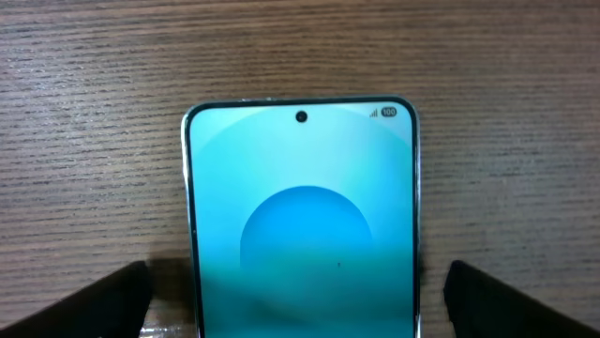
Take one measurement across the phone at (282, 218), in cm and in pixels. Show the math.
Real size ≈ 7.5 cm
Edge pixels: (189, 221), (418, 216)
Size in pixels = √((418 − 189)² + (221 − 216)²) = 229 px
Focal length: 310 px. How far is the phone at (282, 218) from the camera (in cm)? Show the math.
Distance from the camera = focal length × real size ÷ size in pixels = 310 × 7.5 ÷ 229 = 10.2 cm
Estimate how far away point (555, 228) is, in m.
0.113
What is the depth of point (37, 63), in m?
0.098
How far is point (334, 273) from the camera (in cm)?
9.9
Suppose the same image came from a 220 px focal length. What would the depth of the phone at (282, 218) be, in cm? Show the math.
Distance from the camera = focal length × real size ÷ size in pixels = 220 × 7.5 ÷ 229 = 7.2 cm
